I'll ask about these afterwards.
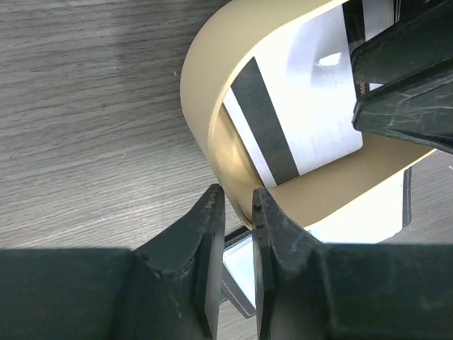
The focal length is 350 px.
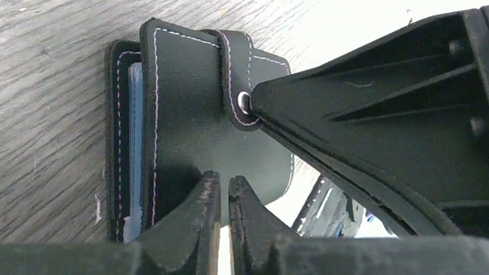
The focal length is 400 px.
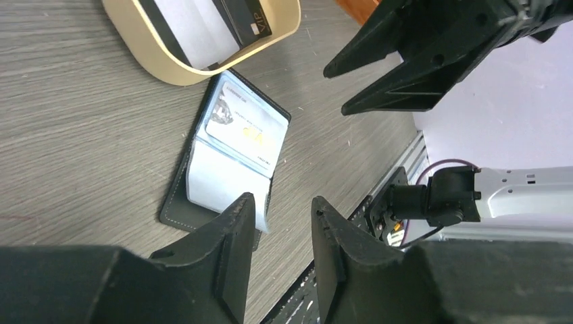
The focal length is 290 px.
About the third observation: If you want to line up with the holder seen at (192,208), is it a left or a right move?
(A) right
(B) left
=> (B) left
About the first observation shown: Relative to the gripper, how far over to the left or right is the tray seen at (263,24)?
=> 0.3 inches right
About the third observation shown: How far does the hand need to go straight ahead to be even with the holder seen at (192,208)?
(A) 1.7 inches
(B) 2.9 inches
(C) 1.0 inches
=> (A) 1.7 inches
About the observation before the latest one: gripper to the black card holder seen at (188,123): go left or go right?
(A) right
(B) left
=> (B) left
